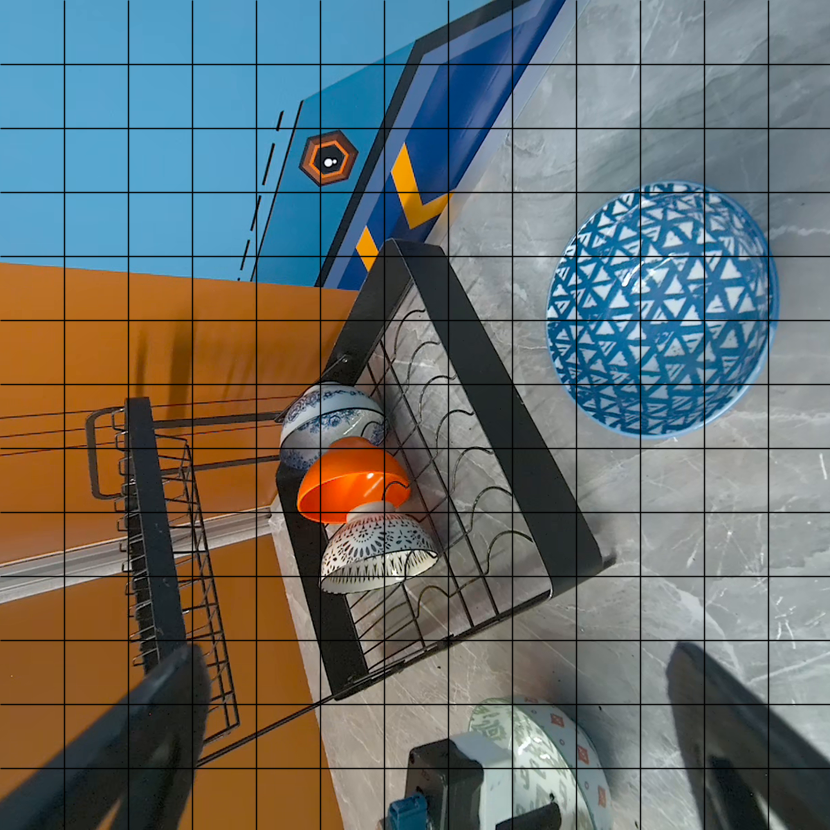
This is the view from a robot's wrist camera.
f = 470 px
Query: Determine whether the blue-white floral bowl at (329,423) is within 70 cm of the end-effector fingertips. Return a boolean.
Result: True
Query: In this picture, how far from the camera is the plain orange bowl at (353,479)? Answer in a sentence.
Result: The camera is 48 cm from the plain orange bowl at (353,479).
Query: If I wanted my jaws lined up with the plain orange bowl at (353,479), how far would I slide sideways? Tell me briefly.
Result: 8 cm left, roughly.
